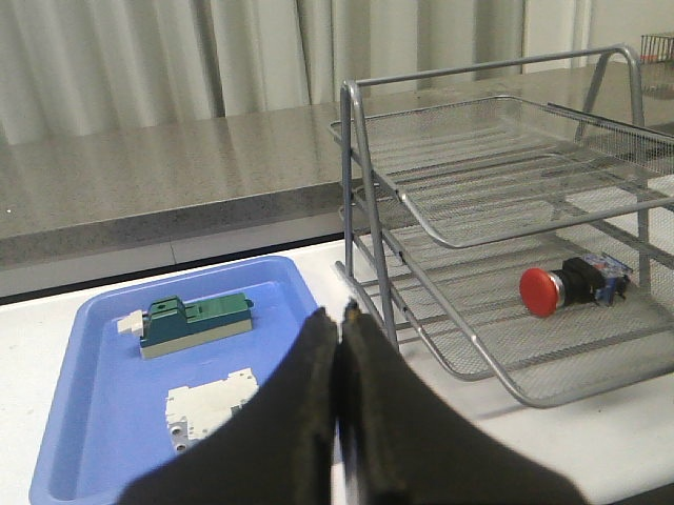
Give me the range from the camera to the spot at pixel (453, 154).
roughly 60.0 cm
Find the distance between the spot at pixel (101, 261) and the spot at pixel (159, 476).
roughly 72.3 cm
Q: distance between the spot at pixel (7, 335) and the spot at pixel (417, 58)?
roughly 107.6 cm
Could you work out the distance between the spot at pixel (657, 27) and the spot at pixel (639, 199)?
roughly 129.0 cm
